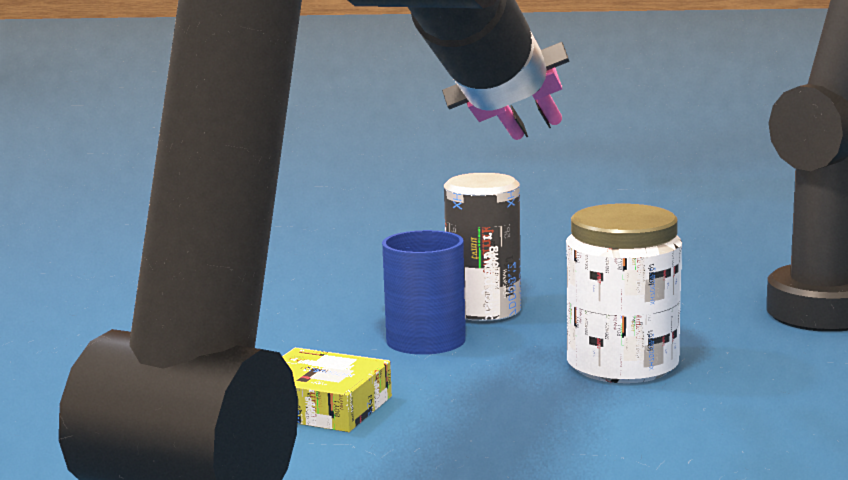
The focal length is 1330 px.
What is the depth value of the can at (487, 242)? (Unit: cm) No need to be exact. Return JSON.
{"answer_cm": 114}

How far would I have to move to get from the box at (338, 387) to the can at (487, 242) in a straight line? (Unit: cm) No need to be exact. Return JSON.
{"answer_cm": 24}

What's the camera depth reading for the mug at (424, 291)? (Unit: cm) No need to be exact. Return JSON.
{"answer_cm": 108}

Check whether the distance from the camera to point (579, 350) exceeds 200 cm. Return JSON.
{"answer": false}

Give the depth of the jar at (623, 292) relative to the camera. (Unit: cm) No need to be exact. Return JSON.
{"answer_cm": 100}

If I drew a straight line from point (410, 95) to the mug at (424, 291), how long would it be? (Unit: cm) No need to be exact. Return JSON.
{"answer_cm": 124}

200 cm — is the box at (338, 387) closer than that to the camera? Return JSON.
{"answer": true}

